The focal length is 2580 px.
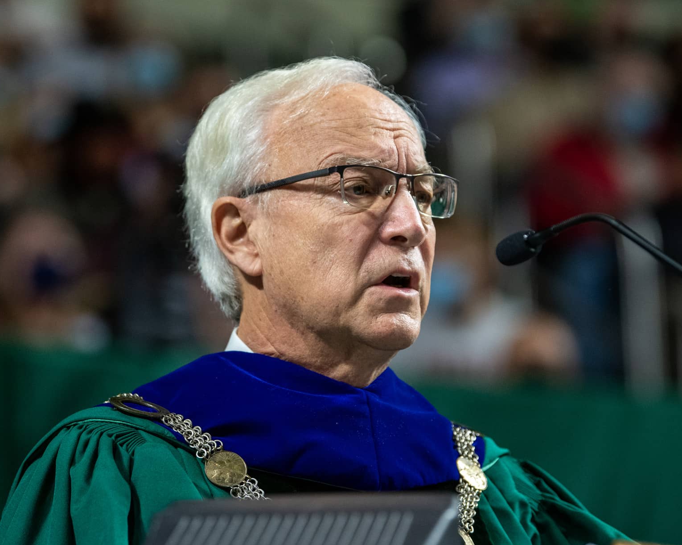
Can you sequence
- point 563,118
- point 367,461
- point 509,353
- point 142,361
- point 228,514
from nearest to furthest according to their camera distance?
point 228,514
point 367,461
point 142,361
point 509,353
point 563,118

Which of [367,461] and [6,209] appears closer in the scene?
[367,461]

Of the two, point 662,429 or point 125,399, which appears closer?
point 125,399

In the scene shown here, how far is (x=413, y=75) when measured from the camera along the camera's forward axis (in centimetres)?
1601

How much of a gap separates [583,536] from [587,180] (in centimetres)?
893

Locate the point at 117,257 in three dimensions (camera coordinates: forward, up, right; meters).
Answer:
(13.26, 0.08, -1.15)

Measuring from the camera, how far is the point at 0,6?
15.2 m

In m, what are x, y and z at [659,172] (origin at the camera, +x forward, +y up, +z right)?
(16.60, 0.64, 2.05)

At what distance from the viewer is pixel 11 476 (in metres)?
10.9

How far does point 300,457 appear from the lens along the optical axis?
5.64 meters

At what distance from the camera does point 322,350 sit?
6028mm

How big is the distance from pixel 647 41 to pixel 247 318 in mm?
13570

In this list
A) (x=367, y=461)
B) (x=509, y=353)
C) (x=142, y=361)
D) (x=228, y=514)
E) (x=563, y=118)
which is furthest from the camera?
(x=563, y=118)

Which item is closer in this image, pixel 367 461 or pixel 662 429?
pixel 367 461

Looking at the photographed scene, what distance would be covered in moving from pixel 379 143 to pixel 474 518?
0.90 meters

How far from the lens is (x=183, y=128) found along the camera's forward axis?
14572mm

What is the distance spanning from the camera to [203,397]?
19.2 feet

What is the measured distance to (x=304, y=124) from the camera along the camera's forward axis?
6090mm

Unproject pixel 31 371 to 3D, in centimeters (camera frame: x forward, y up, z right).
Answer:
(1110, -42, -133)

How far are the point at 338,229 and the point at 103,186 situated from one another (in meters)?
8.12

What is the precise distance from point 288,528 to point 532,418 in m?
8.40

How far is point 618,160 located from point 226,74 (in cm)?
262

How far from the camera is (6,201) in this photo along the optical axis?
1308cm
